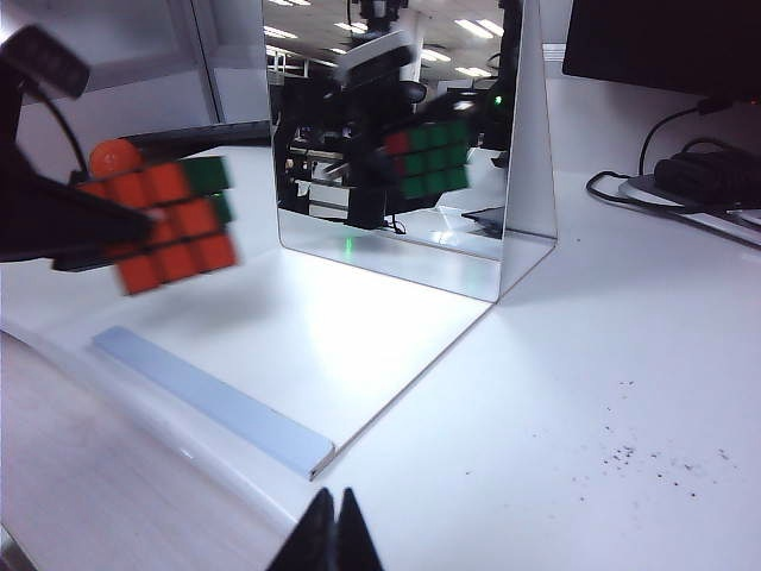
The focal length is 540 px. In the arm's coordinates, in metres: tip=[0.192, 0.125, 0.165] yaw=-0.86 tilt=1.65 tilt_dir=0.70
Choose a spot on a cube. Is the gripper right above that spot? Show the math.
Cube: at (165, 226)
Going straight down, the gripper lands: below the picture
Error right in the picture ≈ -0.108 m
Error up in the picture ≈ 0.190 m
Picture right, in the arm's axes = (cos(yaw), sin(yaw)) = (cos(-0.86), sin(-0.86)) = (0.652, -0.758)
Picture up, in the arm's axes = (-sin(yaw), cos(yaw)) = (0.758, 0.652)
Move = error right × picture right + error up × picture up = -0.108 × (0.652, -0.758) + 0.190 × (0.758, 0.652) = (0.074, 0.206) m
Goal = tip + move = (0.192, 0.125) + (0.074, 0.206) = (0.266, 0.331) m
Length of the move = √(0.074² + 0.206²) = 0.219 m
Lined up (within 0.02 m)? 0.219 ≥ 0.02, so no
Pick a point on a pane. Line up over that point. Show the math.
Pane: at (404, 143)
Going straight down, the gripper lands: below the picture
Error right in the picture ≈ 0.015 m
Error up in the picture ≈ 0.260 m
Picture right, in the arm's axes = (cos(yaw), sin(yaw)) = (cos(-0.86), sin(-0.86)) = (0.652, -0.758)
Picture up, in the arm's axes = (-sin(yaw), cos(yaw)) = (0.758, 0.652)
Move = error right × picture right + error up × picture up = 0.015 × (0.652, -0.758) + 0.260 × (0.758, 0.652) = (0.207, 0.158) m
Goal = tip + move = (0.192, 0.125) + (0.207, 0.158) = (0.399, 0.283) m
Length of the move = √(0.207² + 0.158²) = 0.260 m
Lined up before moving (within 0.02 m)? 0.260 ≥ 0.02, so no
